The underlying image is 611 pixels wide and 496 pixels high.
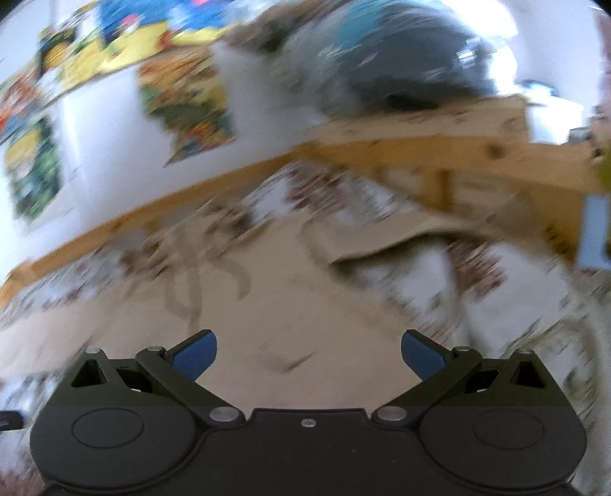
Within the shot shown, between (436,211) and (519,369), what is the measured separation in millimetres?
471

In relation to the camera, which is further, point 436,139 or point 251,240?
point 251,240

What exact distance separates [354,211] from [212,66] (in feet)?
2.202

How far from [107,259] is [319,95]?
2.388 ft

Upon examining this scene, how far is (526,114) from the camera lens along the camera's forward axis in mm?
272

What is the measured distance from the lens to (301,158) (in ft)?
2.780

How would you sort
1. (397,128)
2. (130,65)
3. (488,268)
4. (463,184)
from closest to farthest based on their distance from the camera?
(488,268) < (463,184) < (397,128) < (130,65)

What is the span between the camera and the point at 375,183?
24.31 inches

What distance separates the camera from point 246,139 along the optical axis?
85.3cm

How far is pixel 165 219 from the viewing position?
0.774m

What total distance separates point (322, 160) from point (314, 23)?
415mm

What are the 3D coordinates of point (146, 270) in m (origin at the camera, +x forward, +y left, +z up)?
(0.625, 0.403, -0.019)

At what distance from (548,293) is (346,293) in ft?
0.838

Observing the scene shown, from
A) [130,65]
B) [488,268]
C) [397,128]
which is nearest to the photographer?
[488,268]

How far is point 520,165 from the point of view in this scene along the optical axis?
0.300 metres

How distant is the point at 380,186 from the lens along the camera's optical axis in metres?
0.603

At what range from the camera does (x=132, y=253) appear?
0.745m

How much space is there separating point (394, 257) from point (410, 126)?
299 millimetres

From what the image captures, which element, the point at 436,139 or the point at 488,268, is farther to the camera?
the point at 436,139

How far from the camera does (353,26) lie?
40.8 cm

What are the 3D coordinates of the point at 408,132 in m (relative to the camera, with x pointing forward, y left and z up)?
(0.504, -0.195, 0.259)

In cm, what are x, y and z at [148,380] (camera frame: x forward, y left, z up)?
(7.1, 4.8, -3.5)

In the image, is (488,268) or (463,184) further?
(463,184)
